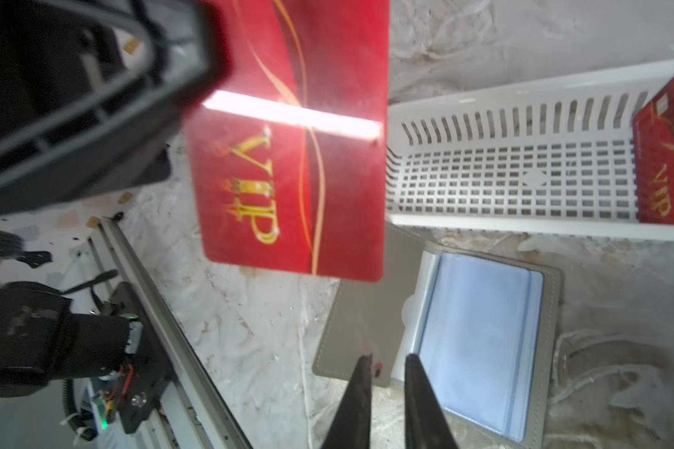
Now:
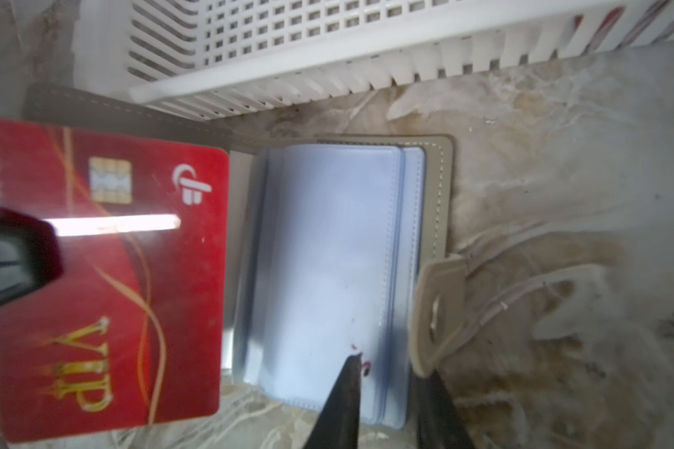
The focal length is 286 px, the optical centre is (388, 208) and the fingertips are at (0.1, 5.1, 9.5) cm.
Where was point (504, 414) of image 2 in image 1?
out of view
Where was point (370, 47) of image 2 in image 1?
[511, 227]
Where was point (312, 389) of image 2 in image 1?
[463, 404]
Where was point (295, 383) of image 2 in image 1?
[451, 397]
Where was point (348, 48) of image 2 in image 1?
[497, 224]
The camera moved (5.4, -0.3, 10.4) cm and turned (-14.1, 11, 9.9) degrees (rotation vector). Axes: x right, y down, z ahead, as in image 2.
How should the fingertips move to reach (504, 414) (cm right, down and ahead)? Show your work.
Match in image 1: out of view, so can't triangulate
Depth by eye ≈ 9.8 cm
Right of the camera ≈ 4.0 cm
Down from the camera ≈ 6.6 cm
From the fingertips = (right, down, depth) − fingertips = (4.0, 6.6, 9.8) − (0.1, 5.1, 9.5) = (3.9, 1.5, 0.3) cm
Would the fingertips close on that exact spot? maybe
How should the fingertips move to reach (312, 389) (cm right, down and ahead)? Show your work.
Match in image 1: (463, 404)
Lens distortion: small
With the camera's turn undone = (463, 404) rotated by (14.1, -11, -9.9) degrees = (423, 301)
Disparity in x = 423 − 312 = 111 px
Pixels from centre = 423 − 388 = 35 px
Depth = (focal length × move right − pixels from centre × move ahead) ÷ disparity = (286 × 5.4 − 35 × 10.4) ÷ 111 = (1544.4 − 364) ÷ 111 = 1180.4 ÷ 111 = 10.6 cm
Right of the camera ≈ -2.8 cm
Down from the camera ≈ 6.3 cm
From the fingertips = (right, down, depth) − fingertips = (-2.8, 6.3, 10.6) − (0.1, 5.1, 9.5) = (-2.9, 1.2, 1.1) cm
Would the fingertips close on that exact spot? maybe
